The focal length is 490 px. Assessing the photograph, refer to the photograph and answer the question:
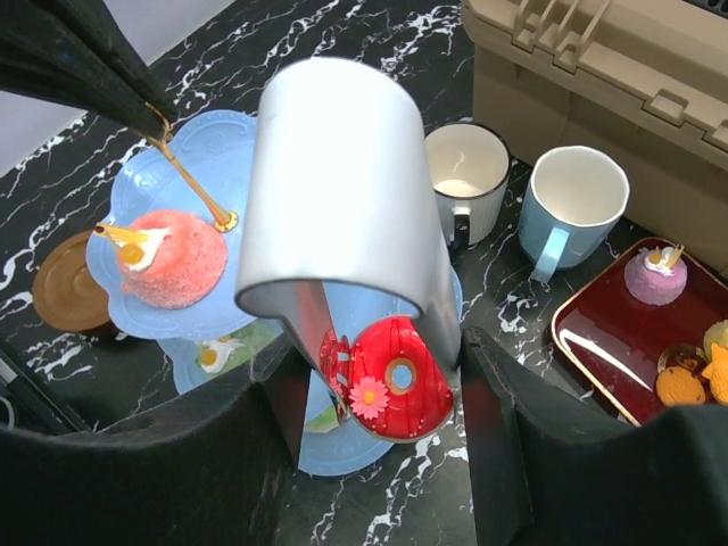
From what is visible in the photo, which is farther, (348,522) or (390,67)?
(390,67)

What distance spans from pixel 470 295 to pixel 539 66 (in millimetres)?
217

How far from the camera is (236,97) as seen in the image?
0.638 meters

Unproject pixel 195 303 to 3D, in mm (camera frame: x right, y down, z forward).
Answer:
(-90, 16, 275)

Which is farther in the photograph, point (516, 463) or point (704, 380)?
point (704, 380)

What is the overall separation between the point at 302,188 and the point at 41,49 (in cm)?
13.3

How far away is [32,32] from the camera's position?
16.4 centimetres

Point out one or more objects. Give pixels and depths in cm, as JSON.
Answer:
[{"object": "pink cake", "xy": [173, 259], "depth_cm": 26.2}, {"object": "purple cake", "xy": [654, 276], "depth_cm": 44.0}, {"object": "red donut", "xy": [395, 375], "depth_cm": 26.1}, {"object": "dark-red tray", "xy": [611, 330], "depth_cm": 45.1}]

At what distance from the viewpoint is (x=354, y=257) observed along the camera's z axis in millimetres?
86

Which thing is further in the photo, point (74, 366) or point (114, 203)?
point (74, 366)

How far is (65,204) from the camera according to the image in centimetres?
59.1

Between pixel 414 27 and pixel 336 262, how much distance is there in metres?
0.669

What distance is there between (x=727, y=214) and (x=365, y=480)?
0.389 m

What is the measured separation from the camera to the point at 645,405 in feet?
1.371

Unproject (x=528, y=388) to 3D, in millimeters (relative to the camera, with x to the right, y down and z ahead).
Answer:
(31, 22, 90)

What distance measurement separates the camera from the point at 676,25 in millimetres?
325

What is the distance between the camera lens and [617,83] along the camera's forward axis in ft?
1.162

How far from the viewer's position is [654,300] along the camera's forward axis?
451 millimetres
